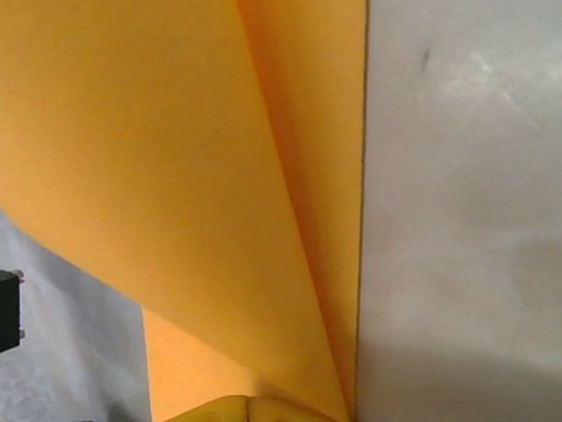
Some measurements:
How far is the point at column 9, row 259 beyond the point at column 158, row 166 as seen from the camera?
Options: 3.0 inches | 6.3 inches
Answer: 6.3 inches
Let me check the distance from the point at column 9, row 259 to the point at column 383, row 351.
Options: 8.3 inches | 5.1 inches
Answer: 8.3 inches
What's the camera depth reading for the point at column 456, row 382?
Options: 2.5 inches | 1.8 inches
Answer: 2.5 inches
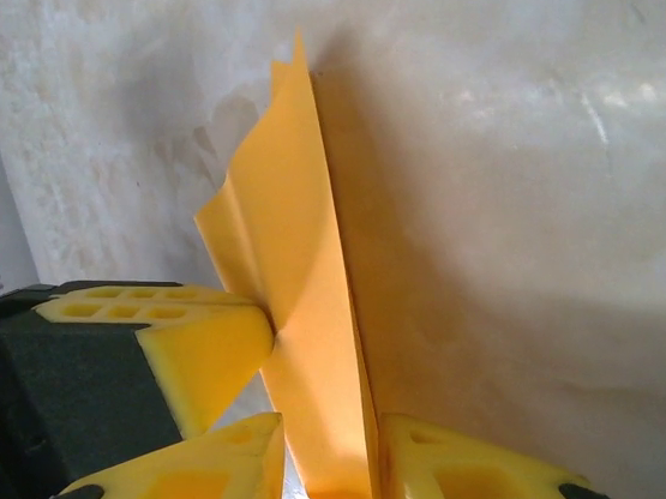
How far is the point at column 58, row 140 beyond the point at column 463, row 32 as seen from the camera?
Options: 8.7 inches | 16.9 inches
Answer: 8.7 inches
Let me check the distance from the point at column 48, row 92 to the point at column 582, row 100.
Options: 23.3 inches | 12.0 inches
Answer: 12.0 inches
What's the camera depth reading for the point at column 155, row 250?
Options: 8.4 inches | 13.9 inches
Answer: 8.4 inches
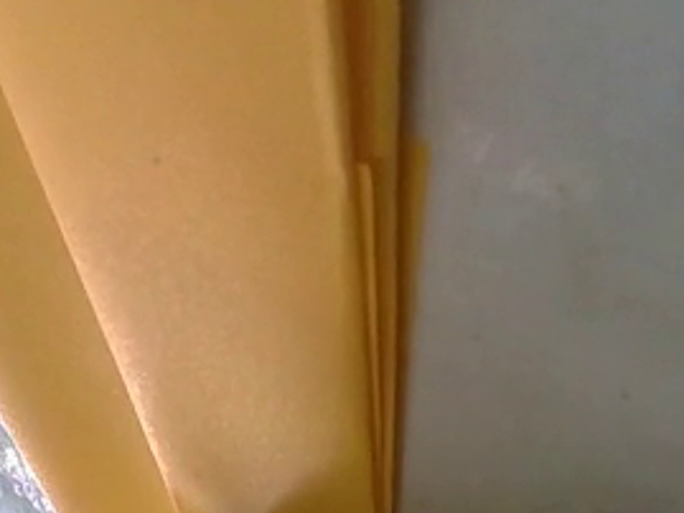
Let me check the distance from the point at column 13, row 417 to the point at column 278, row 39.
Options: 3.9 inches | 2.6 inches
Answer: 2.6 inches
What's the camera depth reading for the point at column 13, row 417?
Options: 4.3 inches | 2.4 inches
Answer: 4.3 inches
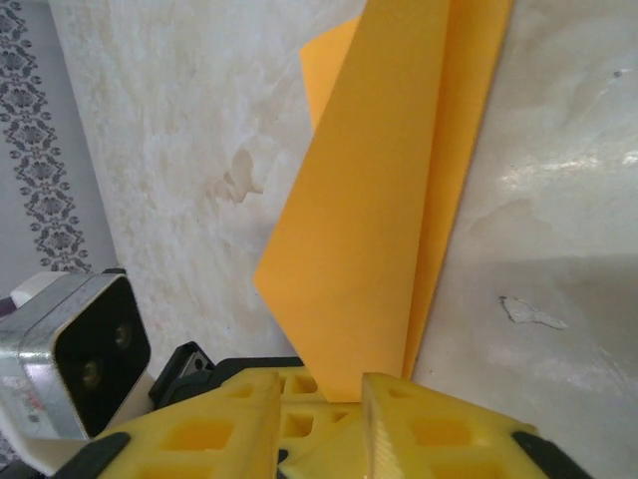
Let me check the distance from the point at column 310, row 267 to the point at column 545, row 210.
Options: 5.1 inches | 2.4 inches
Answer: 2.4 inches
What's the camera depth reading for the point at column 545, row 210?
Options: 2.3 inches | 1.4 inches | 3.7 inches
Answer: 3.7 inches
